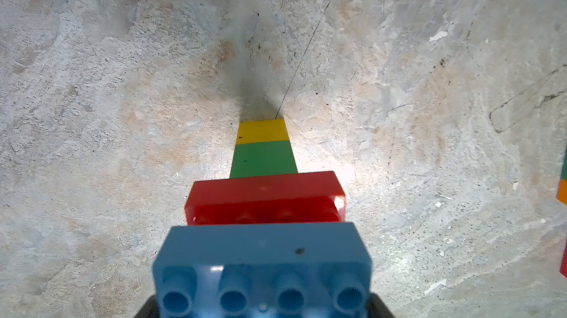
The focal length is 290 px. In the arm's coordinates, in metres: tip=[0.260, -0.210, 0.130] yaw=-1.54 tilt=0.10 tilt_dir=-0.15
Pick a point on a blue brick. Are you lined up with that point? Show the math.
Blue brick: at (260, 270)
Spot straight below the gripper: (264, 305)
Gap right in the image ≈ -0.001 m
Gap up in the image ≈ 0.021 m
Image right, in the arm's axes = (cos(yaw), sin(yaw)) = (cos(-1.54), sin(-1.54)) = (0.031, -1.000)
Image up, in the arm's axes = (-sin(yaw), cos(yaw)) = (1.000, 0.031)
Move = gap right × image right + gap up × image up = -0.001 × (0.031, -1.000) + 0.021 × (1.000, 0.031) = (0.021, 0.002) m
New position = tip + move = (0.260, -0.210) + (0.021, 0.002) = (0.281, -0.208) m
Distance to move = √(0.021² + 0.002²) = 0.021 m
Lined up (within 0.02 m)? 0.021 ≥ 0.02, so no
